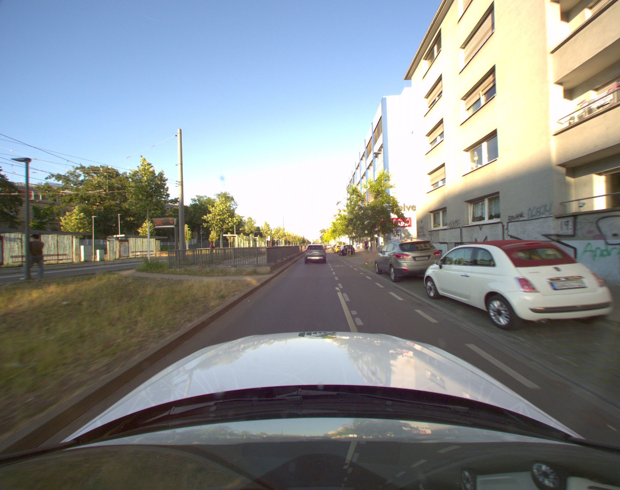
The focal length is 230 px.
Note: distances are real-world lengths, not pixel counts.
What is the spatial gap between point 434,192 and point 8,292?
20.0m

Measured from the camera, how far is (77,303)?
6.08 m

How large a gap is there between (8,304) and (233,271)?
728 centimetres

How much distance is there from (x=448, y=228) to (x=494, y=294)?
11.4m

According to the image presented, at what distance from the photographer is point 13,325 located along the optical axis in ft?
14.7

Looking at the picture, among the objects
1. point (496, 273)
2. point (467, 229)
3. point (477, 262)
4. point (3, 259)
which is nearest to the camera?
point (496, 273)

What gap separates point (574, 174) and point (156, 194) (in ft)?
61.7

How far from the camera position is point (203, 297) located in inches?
271

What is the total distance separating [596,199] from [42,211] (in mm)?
108116

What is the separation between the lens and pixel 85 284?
8.81 meters

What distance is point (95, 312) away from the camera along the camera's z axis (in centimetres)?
539

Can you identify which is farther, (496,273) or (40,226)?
(40,226)

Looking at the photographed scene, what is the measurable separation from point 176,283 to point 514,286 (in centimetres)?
1078

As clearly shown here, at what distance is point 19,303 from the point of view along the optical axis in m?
5.92

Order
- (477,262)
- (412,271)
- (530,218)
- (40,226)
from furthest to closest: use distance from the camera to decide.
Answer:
(40,226)
(530,218)
(412,271)
(477,262)

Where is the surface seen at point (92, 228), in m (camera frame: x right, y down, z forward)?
(-22.68, -1.51, 23.71)

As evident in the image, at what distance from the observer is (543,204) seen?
26.9 feet

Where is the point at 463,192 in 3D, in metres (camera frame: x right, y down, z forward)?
(8.17, -2.76, 12.69)

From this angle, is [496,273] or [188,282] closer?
[496,273]

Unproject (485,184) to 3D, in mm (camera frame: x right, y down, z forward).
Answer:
(8109, -2752, 10961)

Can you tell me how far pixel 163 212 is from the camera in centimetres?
1405

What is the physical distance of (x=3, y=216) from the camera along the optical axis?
54910 millimetres
